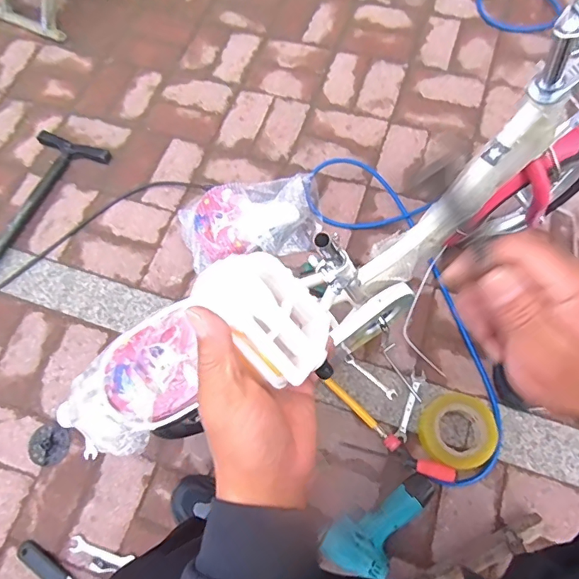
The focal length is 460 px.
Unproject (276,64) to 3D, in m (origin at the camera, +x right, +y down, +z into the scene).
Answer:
(-0.036, -0.615, 1.260)

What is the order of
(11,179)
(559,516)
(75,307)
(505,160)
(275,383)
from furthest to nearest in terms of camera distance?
(11,179) → (75,307) → (559,516) → (505,160) → (275,383)

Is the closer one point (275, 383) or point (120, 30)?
point (275, 383)

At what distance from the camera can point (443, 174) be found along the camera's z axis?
1085 millimetres

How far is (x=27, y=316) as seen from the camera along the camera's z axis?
3.303ft

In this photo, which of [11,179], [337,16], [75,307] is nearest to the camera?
[75,307]

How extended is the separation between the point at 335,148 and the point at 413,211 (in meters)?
0.252

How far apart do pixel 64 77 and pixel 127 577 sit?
1343 mm

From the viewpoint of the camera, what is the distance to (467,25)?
4.129 ft

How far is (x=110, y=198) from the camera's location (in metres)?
1.120

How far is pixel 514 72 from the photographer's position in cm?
115.5

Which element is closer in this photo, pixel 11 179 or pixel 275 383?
pixel 275 383

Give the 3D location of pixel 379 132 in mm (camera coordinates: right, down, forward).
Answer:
(220, -385, 1134)

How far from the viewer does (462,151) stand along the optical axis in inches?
43.24

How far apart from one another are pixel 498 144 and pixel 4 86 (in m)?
1.346

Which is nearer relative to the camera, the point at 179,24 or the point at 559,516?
the point at 559,516

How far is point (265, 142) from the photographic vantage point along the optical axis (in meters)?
1.148

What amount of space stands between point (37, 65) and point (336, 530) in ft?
4.700

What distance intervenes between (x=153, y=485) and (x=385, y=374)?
483 mm

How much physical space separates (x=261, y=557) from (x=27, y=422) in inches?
32.17

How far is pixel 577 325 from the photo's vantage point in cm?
24.7

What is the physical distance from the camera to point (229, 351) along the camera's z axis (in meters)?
0.280

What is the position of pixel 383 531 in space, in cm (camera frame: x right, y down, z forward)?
(15.6, 40.0, 76.4)
